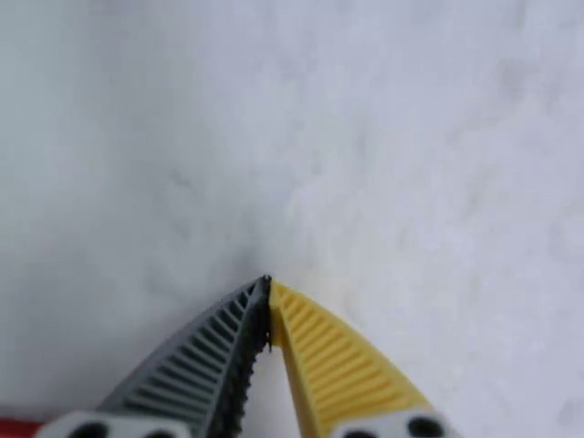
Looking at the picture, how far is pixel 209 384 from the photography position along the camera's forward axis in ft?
0.281

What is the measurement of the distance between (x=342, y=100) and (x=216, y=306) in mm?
72

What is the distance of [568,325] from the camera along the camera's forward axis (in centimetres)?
11.8

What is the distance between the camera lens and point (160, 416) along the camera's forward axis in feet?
0.257

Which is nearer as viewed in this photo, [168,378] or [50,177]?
[168,378]

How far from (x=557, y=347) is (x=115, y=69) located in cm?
16.3

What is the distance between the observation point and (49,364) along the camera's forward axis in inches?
5.68

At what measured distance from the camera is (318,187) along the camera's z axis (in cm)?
12.9

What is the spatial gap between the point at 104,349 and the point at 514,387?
13.1 centimetres

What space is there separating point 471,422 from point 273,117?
11.0 centimetres

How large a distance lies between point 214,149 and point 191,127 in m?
0.011

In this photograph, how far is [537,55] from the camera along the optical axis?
0.119 metres

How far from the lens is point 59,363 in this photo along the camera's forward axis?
0.144 metres

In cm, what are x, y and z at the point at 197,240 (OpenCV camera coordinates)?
(-3.1, 0.7, 13.6)

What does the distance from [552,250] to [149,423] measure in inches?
4.47

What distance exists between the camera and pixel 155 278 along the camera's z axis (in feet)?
0.454

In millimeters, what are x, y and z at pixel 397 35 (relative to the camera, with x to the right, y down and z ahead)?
(32, -56, 125)

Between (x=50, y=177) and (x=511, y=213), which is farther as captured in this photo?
(x=50, y=177)

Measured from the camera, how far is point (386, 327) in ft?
0.415

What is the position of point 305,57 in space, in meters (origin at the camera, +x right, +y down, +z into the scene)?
(0.004, -0.051, 0.129)

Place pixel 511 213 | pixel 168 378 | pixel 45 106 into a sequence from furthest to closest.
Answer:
pixel 45 106, pixel 511 213, pixel 168 378

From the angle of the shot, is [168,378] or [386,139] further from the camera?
[386,139]

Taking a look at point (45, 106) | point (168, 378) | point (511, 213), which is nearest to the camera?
point (168, 378)
